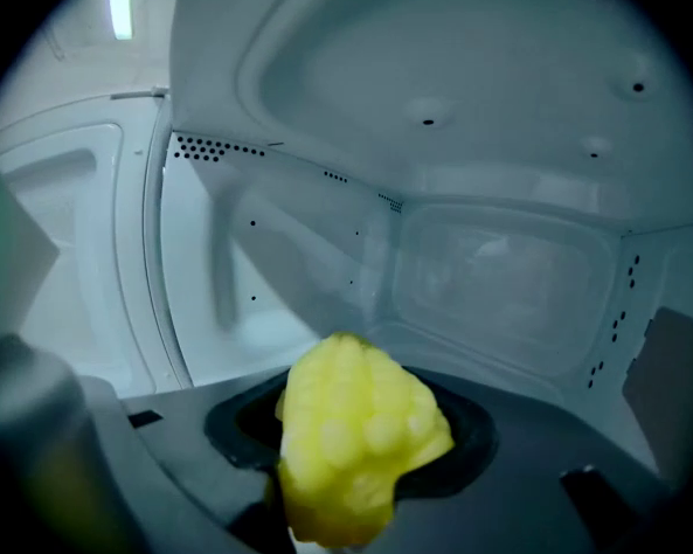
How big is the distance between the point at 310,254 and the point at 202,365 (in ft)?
0.434

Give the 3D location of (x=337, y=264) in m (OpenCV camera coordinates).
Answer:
(-0.011, -0.014, 0.199)

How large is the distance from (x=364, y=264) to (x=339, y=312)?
70 millimetres

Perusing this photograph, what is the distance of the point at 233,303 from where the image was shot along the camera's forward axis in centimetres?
12.1

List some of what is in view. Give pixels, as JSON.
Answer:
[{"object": "corn", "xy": [357, 434]}, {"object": "back wall", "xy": [492, 276]}]

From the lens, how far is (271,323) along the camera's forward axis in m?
0.154

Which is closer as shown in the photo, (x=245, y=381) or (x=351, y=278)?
(x=245, y=381)

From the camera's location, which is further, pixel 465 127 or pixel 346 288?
pixel 346 288

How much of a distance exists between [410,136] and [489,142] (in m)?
0.062

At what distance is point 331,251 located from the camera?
0.190 meters

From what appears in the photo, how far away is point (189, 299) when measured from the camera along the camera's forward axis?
9.3cm

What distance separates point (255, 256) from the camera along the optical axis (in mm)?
127

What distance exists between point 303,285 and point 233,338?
78mm

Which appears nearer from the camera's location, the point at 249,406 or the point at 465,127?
the point at 249,406

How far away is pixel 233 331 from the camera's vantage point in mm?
124

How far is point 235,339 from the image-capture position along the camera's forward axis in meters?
0.127

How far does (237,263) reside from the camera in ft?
0.383

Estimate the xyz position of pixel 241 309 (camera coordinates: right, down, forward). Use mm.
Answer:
(-83, 25, 128)
